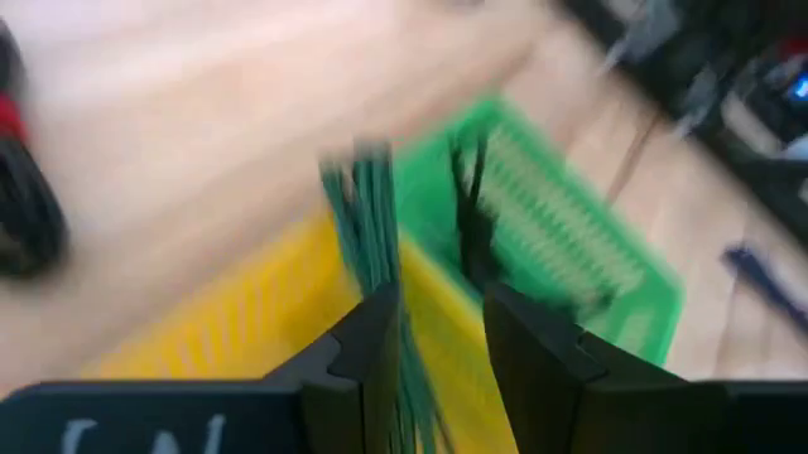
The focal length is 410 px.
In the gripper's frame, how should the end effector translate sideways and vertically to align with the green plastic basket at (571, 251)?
8.6 cm right, then 3.8 cm down
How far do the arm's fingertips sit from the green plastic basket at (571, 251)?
15.7 cm
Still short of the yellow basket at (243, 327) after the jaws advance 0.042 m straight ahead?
no
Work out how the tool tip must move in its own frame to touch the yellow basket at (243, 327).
7.0 cm left, then 2.8 cm down, then 3.0 cm forward
